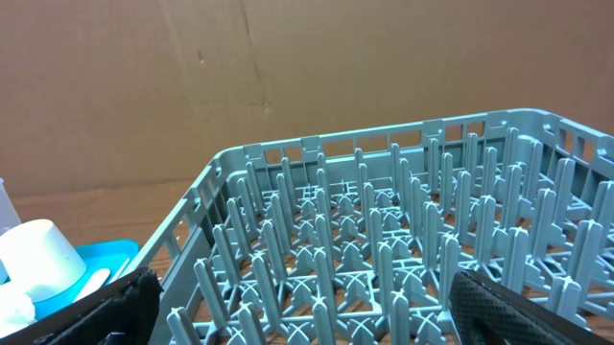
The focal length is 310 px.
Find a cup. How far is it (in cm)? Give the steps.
Pixel: (43, 263)
Edges: (17, 226), (60, 291)
Size in the image = √((60 − 17)² + (291 − 226)²) = 78 px
Real size ≈ 10.0 cm
Distance = focal length × real size / size in the image = 310 × 10.0 / 78 = 39.7 cm
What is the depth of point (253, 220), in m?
0.448
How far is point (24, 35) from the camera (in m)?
0.588
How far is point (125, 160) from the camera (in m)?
0.683
